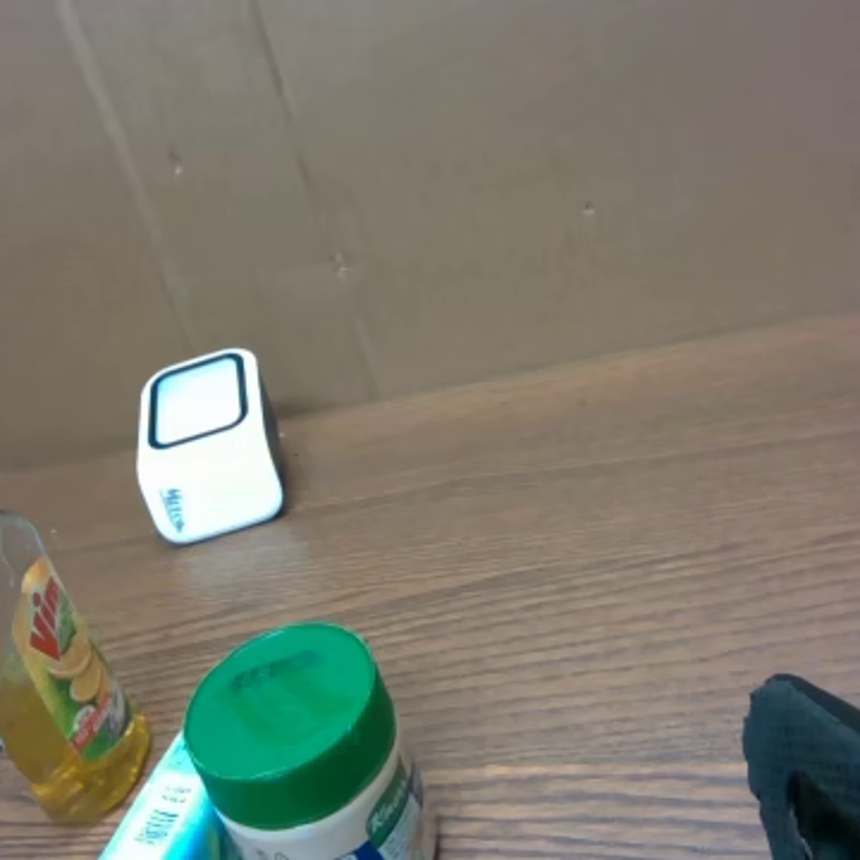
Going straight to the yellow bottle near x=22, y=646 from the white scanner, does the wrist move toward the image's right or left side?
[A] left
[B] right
[A]
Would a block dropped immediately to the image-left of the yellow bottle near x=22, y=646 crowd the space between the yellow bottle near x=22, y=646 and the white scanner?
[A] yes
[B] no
[B]
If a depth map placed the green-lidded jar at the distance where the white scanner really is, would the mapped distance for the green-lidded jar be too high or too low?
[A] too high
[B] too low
[A]
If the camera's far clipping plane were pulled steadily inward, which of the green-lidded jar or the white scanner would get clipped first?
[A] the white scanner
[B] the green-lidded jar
[A]
